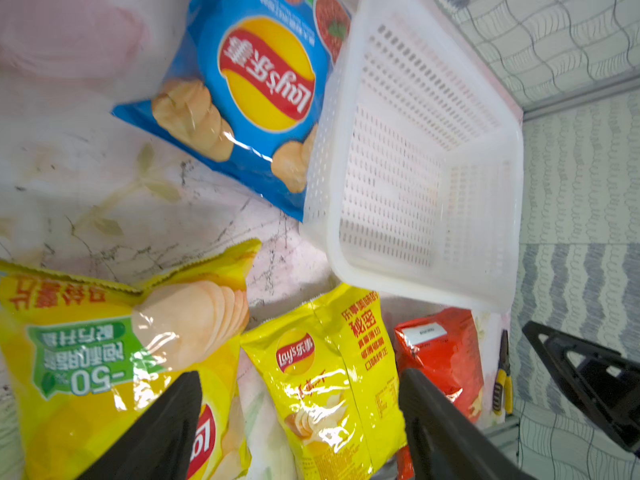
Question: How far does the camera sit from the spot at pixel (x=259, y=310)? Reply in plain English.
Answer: That's 28 cm.

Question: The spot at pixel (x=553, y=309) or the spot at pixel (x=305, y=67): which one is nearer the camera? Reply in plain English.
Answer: The spot at pixel (x=305, y=67) is nearer.

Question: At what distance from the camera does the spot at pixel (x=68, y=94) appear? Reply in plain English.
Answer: The camera is 18 cm from the spot at pixel (x=68, y=94).

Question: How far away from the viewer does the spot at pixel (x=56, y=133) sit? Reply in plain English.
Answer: The depth is 18 cm.

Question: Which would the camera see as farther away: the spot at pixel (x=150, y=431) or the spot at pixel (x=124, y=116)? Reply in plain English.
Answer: I'd go with the spot at pixel (x=124, y=116).

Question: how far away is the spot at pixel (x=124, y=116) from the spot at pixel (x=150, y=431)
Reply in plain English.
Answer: I'd say 19 cm.

